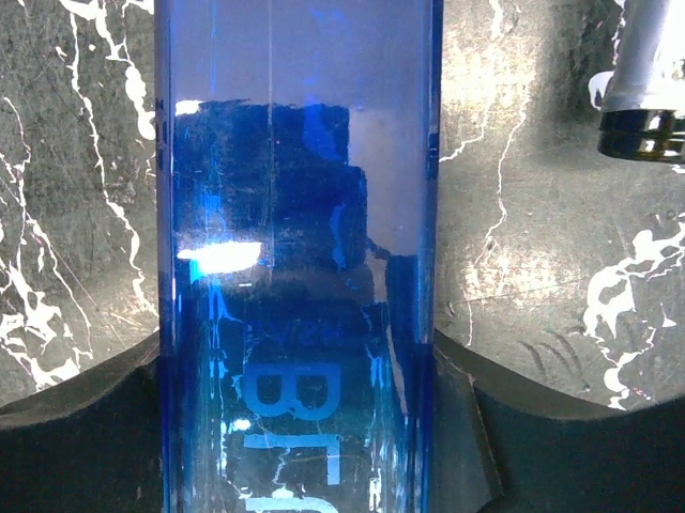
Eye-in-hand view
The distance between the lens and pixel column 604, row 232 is 17.3 centimetres.
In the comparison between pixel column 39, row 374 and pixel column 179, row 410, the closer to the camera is pixel column 179, row 410.
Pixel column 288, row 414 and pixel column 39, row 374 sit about 18.8 centimetres from each other.
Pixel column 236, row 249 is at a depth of 9.7 centimetres.
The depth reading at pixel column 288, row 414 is 10.1 centimetres.
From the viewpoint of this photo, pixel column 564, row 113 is 16.5 centimetres away.
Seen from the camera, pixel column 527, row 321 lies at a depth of 18.5 centimetres.
